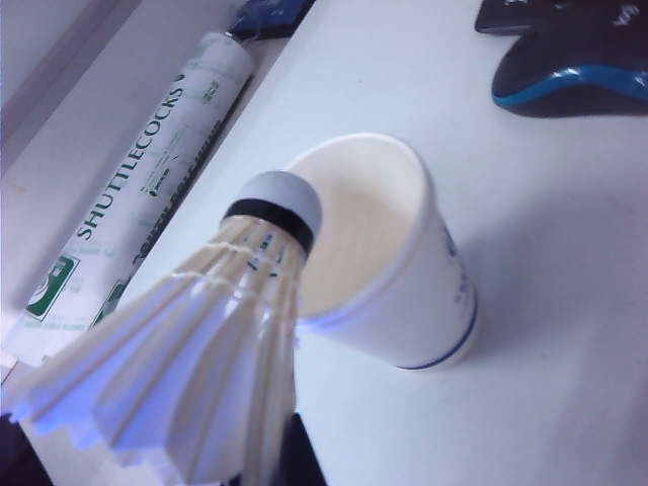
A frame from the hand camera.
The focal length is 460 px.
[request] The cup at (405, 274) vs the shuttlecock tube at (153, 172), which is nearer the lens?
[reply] the cup
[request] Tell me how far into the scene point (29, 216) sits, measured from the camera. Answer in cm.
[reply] 50.8cm
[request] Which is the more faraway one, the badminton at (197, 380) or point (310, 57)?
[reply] point (310, 57)
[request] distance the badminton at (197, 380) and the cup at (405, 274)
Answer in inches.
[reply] 2.9in
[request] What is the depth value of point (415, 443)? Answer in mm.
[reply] 191mm
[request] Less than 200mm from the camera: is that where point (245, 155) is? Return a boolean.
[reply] false
